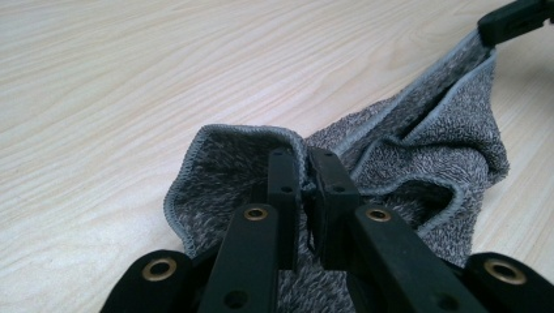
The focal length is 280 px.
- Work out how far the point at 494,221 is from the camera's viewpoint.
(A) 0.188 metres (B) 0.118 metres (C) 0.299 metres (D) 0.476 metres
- A
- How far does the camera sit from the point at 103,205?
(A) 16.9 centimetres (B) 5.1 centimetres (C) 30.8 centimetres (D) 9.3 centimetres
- A
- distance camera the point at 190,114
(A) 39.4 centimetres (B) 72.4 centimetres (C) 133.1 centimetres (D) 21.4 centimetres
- D
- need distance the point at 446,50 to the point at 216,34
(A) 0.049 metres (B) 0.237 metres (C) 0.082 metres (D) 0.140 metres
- B
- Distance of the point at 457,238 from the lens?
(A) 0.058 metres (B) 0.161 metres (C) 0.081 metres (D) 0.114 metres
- B
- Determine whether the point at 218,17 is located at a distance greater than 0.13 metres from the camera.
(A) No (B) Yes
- B
